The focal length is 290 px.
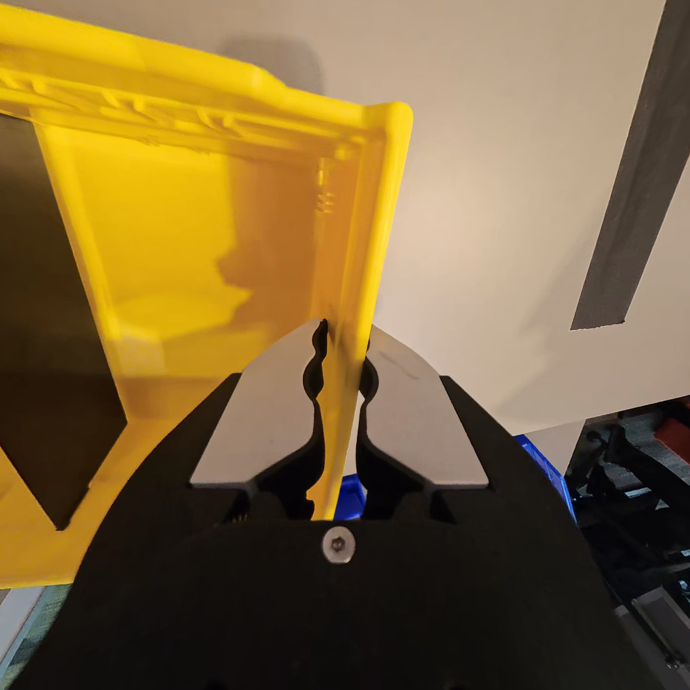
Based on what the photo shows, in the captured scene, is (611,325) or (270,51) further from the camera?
(611,325)

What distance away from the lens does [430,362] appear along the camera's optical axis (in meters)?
0.244

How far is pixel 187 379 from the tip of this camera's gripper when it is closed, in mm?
131

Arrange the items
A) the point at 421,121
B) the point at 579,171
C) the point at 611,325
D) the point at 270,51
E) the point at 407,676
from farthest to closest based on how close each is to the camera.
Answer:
the point at 611,325 > the point at 579,171 > the point at 421,121 > the point at 270,51 > the point at 407,676

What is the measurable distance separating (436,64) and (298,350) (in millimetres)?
160

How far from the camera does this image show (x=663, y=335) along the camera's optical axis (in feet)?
0.862

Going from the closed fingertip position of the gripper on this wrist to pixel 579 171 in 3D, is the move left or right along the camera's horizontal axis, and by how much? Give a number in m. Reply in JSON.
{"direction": "right", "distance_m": 0.146}

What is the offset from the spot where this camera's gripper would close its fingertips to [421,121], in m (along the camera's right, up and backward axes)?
(0.042, 0.112, -0.011)

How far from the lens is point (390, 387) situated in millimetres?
90

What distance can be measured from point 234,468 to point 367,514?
0.931 ft

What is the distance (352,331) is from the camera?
10.6 centimetres

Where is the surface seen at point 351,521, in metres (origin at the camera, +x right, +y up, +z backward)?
(0.001, -0.033, -0.053)

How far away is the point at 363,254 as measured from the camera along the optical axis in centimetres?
9.4

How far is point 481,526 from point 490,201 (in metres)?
0.189

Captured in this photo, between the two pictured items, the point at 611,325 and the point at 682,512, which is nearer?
the point at 611,325

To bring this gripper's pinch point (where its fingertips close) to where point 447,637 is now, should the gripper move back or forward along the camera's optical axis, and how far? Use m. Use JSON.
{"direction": "back", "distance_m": 0.104}

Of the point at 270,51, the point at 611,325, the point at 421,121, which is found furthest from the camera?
the point at 611,325

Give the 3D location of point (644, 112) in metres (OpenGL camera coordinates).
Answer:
(0.173, 0.134, -0.167)

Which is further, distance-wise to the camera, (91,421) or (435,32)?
(91,421)

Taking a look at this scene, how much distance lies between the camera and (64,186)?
0.141m

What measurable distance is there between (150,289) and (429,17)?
200 millimetres

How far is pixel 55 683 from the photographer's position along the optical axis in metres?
0.038

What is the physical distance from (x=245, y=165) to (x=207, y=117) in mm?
56

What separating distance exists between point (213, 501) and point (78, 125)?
0.169 m

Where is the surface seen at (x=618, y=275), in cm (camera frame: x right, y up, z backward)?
(21.1, 5.4, -22.3)

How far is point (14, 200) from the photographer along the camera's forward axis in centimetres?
12.3

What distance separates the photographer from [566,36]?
0.145 meters
